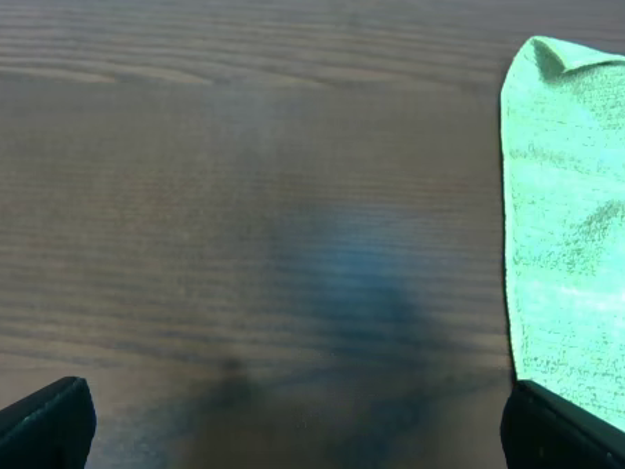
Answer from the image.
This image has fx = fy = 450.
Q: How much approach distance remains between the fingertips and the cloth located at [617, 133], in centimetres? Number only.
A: 20.6
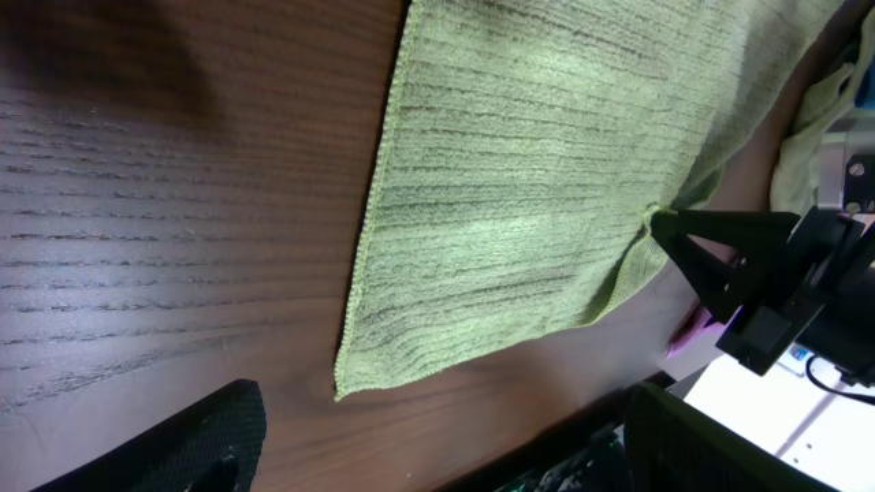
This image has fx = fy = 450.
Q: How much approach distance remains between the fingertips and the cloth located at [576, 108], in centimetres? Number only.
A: 14.3
